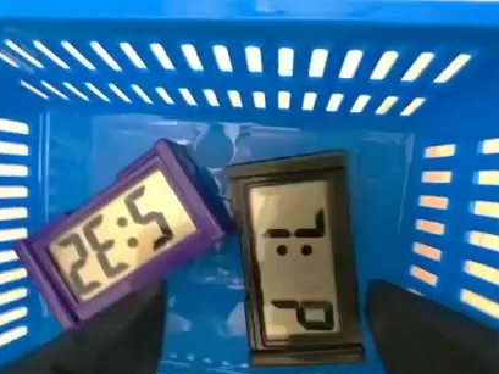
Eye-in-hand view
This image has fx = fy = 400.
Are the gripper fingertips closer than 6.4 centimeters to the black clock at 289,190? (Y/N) Y
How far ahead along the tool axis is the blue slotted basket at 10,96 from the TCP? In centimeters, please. 3.6 centimeters
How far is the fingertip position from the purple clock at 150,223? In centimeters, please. 3.8 centimeters
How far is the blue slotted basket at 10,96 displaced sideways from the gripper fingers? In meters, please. left: 0.081 meters
